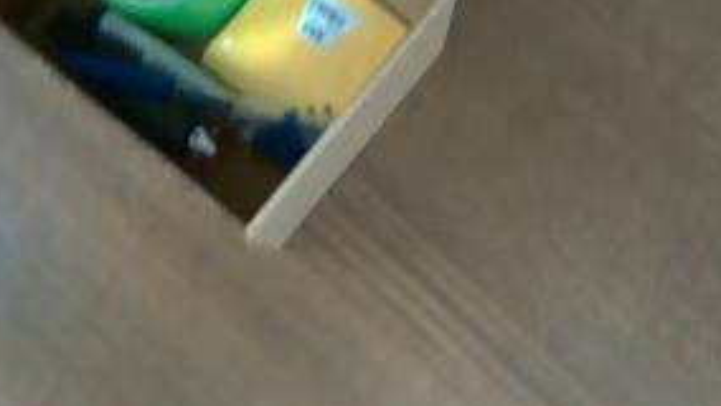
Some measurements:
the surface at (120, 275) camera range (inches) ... 16.7
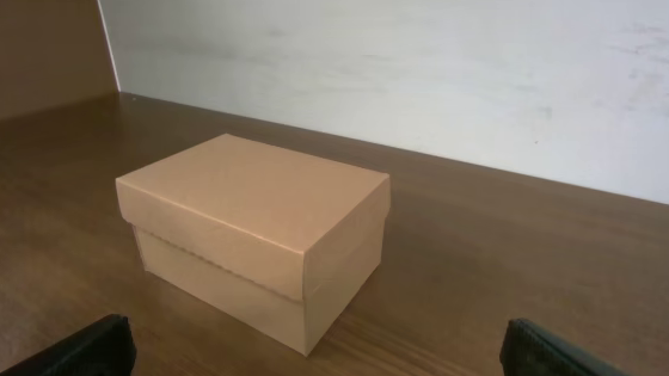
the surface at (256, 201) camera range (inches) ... 11.6
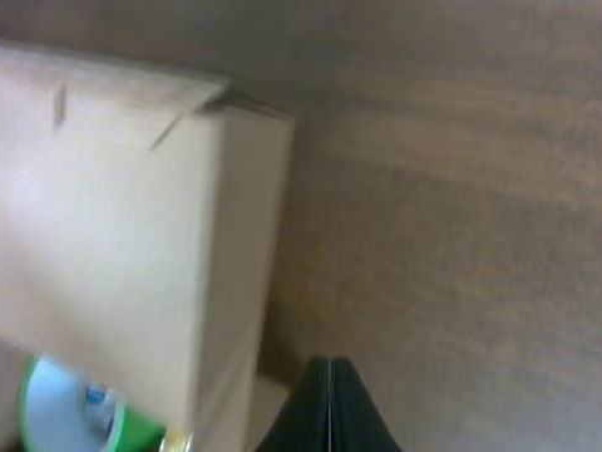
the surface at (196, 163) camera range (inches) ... 6.0
